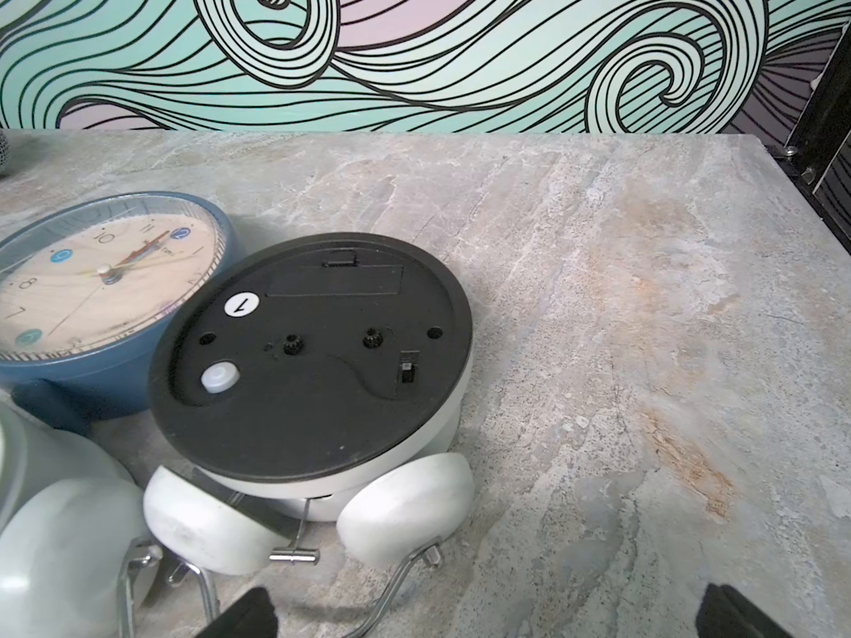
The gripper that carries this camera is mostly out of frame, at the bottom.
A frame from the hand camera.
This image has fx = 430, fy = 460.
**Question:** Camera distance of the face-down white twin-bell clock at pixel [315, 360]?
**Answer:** About 16.5 cm.

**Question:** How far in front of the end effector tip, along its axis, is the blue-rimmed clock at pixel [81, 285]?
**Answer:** About 14.9 cm.

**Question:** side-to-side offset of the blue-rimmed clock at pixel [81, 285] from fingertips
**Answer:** 20.6 cm left.

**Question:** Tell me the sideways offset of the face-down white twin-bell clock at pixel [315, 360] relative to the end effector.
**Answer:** 6.4 cm left.

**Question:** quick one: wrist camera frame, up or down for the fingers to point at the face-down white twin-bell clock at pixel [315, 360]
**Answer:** Up.

